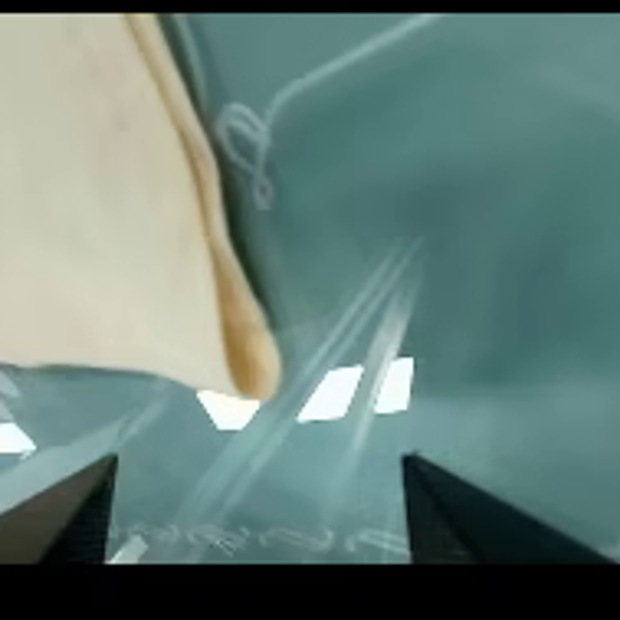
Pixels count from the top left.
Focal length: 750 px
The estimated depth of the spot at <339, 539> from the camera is 238 mm.
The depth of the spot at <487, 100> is 137 mm.
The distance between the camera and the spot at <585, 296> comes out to 150 mm.
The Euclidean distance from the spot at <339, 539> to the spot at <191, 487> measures 57 mm.
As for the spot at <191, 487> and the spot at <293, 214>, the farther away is the spot at <191, 487>.
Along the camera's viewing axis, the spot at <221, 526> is 269 mm out.
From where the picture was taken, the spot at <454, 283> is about 162 mm away.
